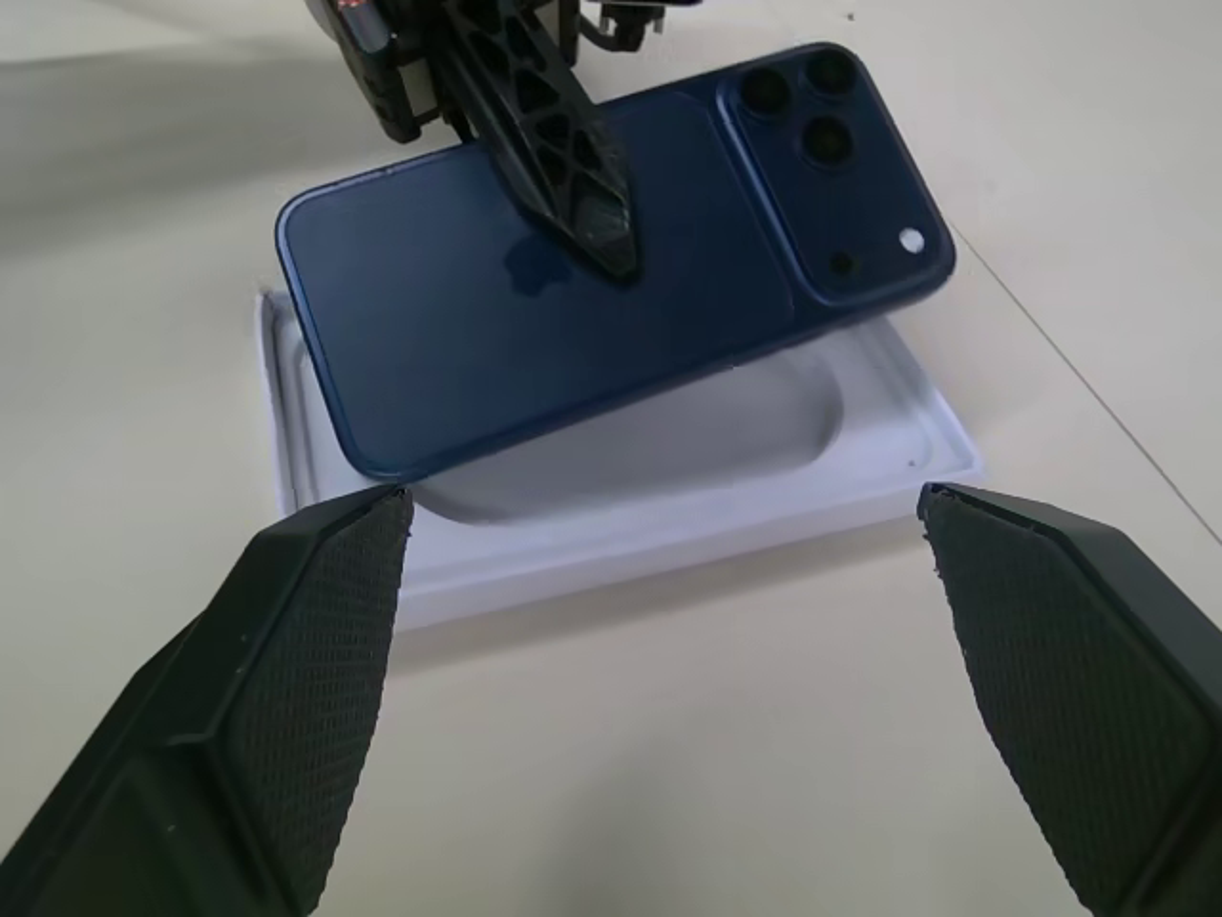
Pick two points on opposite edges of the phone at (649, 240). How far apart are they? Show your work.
Real span: about 14.9 cm
Edges: (311, 353), (907, 154)
Span in pixels = sqrt((907 - 311)^2 + (353 - 154)^2) = 628 px
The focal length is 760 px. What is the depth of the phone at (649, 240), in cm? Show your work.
Depth = focal length * real span / span in pixels = 760 * 14.9 / 628 = 18.0 cm
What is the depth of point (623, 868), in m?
0.143
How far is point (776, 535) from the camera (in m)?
0.189
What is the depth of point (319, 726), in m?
0.069
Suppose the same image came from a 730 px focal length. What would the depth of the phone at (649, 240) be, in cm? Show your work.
Depth = focal length * real span / span in pixels = 730 * 14.9 / 628 = 17.3 cm
